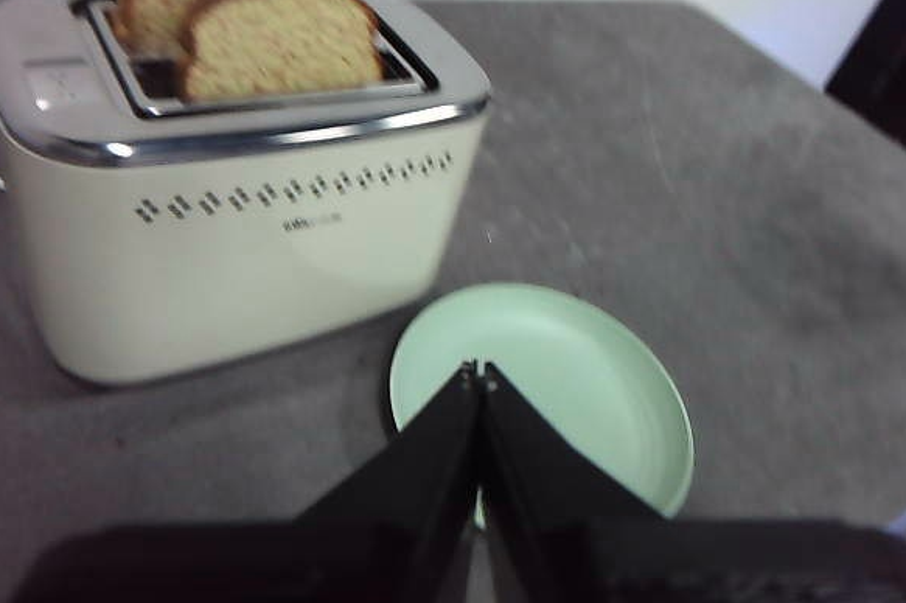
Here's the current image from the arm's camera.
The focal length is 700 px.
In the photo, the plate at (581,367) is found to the right of the gripper.
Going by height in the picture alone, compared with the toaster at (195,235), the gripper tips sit lower.
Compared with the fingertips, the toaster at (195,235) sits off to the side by 14 cm to the left.
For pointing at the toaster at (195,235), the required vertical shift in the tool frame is down.
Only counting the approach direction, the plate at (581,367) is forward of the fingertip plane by 33 cm.
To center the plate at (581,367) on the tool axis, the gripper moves 7 cm to the right and 19 cm down.
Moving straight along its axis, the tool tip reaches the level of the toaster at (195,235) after 21 cm.
